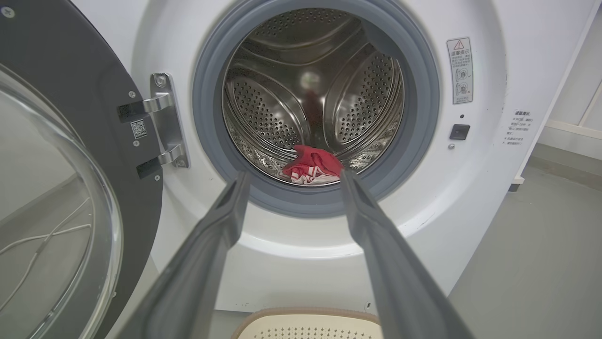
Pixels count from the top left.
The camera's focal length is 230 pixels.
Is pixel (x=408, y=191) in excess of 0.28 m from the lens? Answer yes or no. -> yes
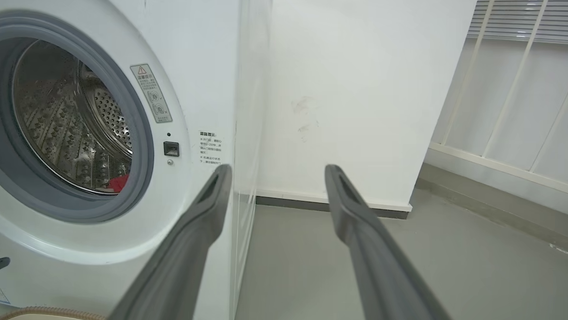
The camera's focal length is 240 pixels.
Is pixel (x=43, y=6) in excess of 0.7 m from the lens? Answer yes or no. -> no
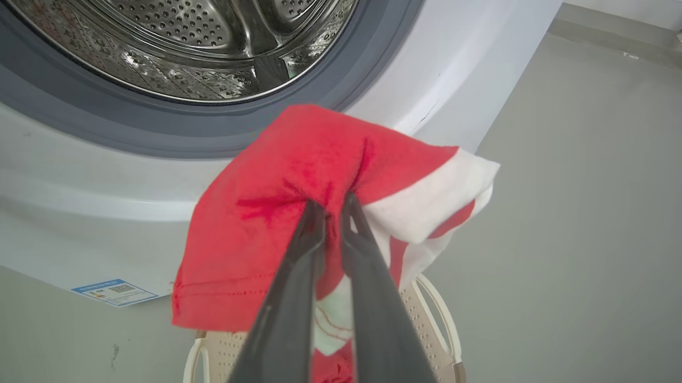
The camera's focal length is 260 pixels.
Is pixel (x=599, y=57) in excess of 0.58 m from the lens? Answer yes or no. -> yes
